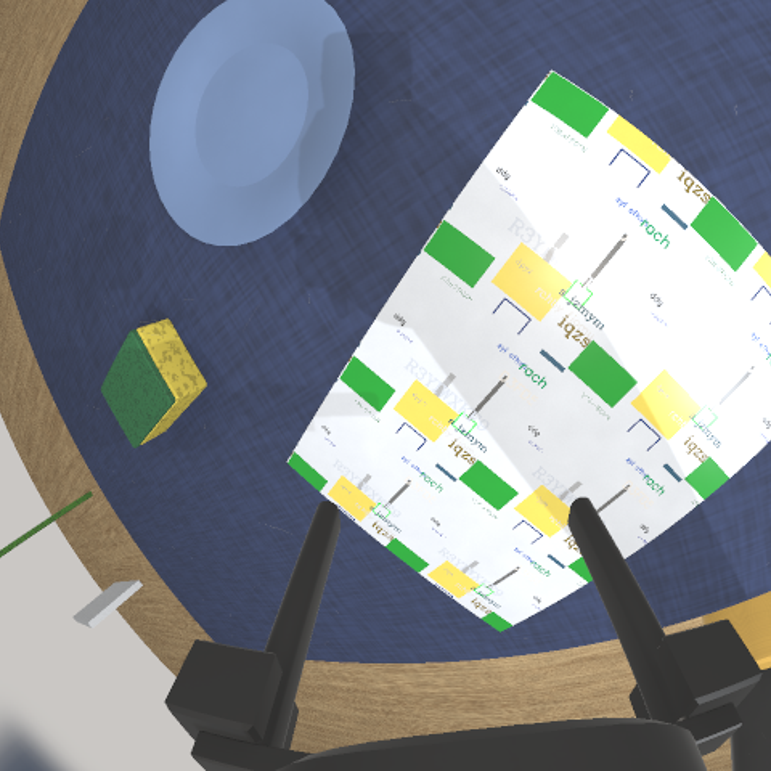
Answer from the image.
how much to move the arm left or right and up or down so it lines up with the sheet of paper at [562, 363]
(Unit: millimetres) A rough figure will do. right: 60 millimetres / up: 24 millimetres
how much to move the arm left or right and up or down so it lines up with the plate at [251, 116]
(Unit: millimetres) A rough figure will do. left: 115 millimetres / up: 167 millimetres
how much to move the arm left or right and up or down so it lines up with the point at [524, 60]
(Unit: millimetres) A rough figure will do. right: 38 millimetres / up: 175 millimetres
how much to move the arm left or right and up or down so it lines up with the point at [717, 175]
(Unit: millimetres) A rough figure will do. right: 125 millimetres / up: 123 millimetres
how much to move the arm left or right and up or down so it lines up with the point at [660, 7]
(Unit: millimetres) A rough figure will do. right: 103 millimetres / up: 210 millimetres
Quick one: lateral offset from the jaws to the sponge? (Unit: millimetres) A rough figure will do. left: 208 millimetres
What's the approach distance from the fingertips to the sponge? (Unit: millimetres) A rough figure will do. 149 millimetres
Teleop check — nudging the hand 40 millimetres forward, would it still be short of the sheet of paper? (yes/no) yes
